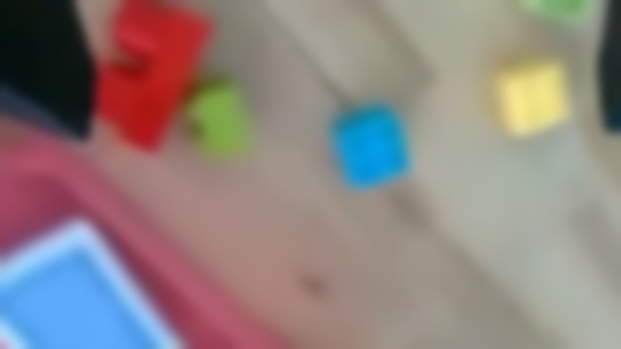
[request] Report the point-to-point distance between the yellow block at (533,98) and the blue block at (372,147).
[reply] 91 millimetres.
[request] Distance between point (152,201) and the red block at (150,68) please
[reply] 79 millimetres.
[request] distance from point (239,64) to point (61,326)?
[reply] 153 millimetres.
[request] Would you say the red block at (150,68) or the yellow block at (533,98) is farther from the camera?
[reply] The yellow block.
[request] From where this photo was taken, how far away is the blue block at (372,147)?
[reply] 385 millimetres.
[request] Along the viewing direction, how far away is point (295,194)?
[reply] 406 millimetres.
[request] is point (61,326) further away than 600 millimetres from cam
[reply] No.
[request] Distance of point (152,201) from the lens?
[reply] 391 millimetres.
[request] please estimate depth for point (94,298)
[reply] 378 millimetres.
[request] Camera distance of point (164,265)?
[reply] 342 millimetres.
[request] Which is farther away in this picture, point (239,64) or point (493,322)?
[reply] Point (493,322).
